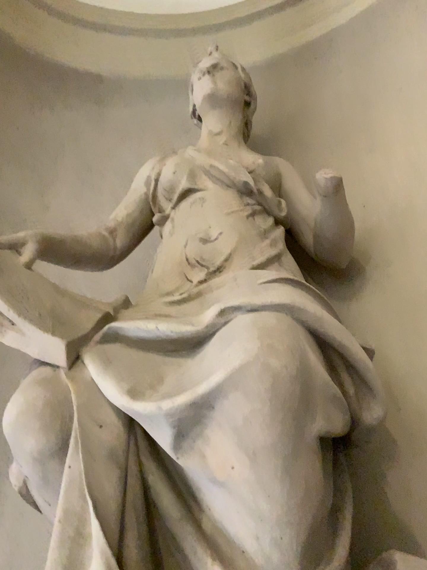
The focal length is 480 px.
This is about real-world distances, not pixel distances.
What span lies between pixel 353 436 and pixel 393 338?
25.7 inches

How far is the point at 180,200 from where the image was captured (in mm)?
2154

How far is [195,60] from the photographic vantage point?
12.1 feet

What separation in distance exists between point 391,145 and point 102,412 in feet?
6.92

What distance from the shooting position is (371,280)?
234 centimetres

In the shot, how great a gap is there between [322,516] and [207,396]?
0.46m

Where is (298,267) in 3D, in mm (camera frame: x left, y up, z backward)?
(-433, 84, -2465)

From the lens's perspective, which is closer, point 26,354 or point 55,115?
point 26,354

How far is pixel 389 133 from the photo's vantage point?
2.59 m

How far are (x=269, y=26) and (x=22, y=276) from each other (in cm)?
285

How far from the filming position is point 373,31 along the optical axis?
2.94 meters

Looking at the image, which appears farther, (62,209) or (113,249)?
(62,209)

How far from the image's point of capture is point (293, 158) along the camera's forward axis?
292cm

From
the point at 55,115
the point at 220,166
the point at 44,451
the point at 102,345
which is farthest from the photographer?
the point at 55,115

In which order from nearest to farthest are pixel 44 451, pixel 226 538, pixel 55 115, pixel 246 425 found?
pixel 246 425 < pixel 226 538 < pixel 44 451 < pixel 55 115

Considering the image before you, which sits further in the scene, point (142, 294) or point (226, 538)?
point (142, 294)

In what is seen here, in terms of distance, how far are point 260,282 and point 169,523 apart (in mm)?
720

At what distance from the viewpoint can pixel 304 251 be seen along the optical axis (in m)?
2.40

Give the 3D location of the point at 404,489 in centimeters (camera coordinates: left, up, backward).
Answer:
(-76, -83, -191)

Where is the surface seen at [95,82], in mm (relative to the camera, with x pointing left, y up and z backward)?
(863, 1459, -3457)

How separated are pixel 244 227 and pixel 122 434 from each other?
40.6 inches

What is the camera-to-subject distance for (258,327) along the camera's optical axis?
3.74 ft

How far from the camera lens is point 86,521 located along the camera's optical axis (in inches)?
43.9
